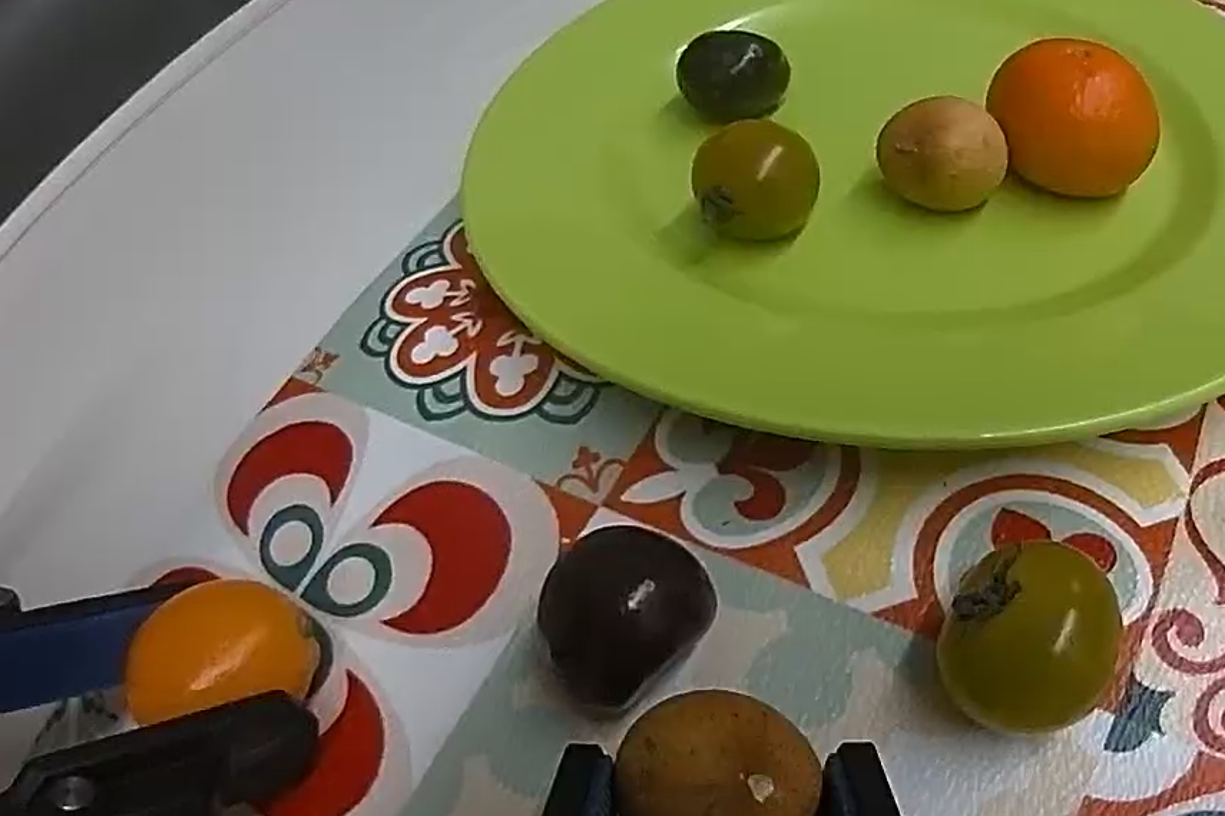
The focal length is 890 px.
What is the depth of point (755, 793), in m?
0.106
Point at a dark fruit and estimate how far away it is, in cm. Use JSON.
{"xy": [629, 607], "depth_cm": 13.1}
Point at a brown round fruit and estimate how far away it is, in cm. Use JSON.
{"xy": [717, 782], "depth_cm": 10.6}
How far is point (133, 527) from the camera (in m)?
0.186
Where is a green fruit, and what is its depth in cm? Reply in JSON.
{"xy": [1027, 646], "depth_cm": 11.5}
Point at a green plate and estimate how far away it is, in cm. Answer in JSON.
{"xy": [1035, 317], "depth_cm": 16.0}
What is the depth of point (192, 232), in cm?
25.5
